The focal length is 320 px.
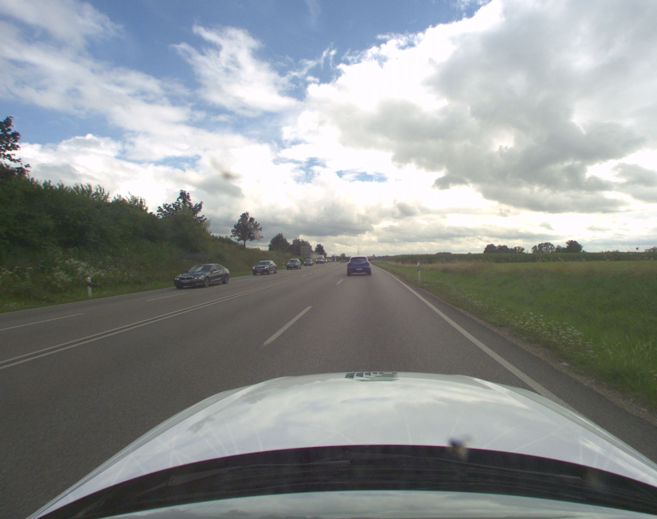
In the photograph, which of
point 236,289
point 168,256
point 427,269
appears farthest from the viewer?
point 168,256

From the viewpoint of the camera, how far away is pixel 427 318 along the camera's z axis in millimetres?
7231

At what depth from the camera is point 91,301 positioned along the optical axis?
15.5m

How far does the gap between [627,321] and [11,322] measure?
615 inches

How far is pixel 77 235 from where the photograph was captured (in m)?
23.7

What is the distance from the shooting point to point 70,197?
23.4 metres

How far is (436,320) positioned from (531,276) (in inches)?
243

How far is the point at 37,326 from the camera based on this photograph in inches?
371

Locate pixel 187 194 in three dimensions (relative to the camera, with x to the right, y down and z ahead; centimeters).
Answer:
(-1618, -749, 3962)

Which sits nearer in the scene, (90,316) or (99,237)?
(90,316)

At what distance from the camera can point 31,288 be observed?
17.1 meters

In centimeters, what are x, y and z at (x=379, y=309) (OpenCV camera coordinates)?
(143, 134, 857)

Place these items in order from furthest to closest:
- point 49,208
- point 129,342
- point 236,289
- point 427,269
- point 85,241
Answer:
point 427,269, point 85,241, point 49,208, point 236,289, point 129,342

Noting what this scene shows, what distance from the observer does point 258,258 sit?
59648 mm

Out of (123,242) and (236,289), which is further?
(123,242)

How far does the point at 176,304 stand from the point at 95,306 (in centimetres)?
339

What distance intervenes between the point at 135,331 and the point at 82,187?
135ft

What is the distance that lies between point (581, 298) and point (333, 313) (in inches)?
244

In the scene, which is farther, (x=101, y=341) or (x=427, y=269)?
(x=427, y=269)

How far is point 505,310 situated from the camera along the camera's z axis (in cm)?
683

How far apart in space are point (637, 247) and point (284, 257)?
76.3 meters

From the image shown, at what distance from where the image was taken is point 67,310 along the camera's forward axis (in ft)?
41.8

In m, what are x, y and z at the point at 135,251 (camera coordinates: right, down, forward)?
(-16.12, -0.73, 29.42)
